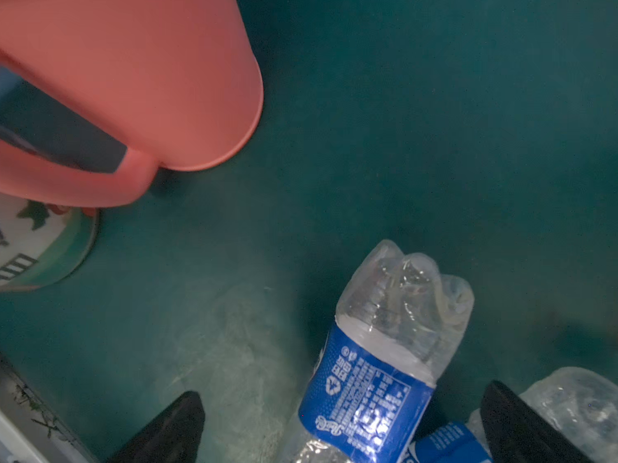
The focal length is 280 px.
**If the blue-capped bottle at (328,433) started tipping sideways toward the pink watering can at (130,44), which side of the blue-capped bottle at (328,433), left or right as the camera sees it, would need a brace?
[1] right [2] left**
2

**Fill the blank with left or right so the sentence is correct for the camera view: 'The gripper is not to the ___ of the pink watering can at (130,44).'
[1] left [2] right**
1

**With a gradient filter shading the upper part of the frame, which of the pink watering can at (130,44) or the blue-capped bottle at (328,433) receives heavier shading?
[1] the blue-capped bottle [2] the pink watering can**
2

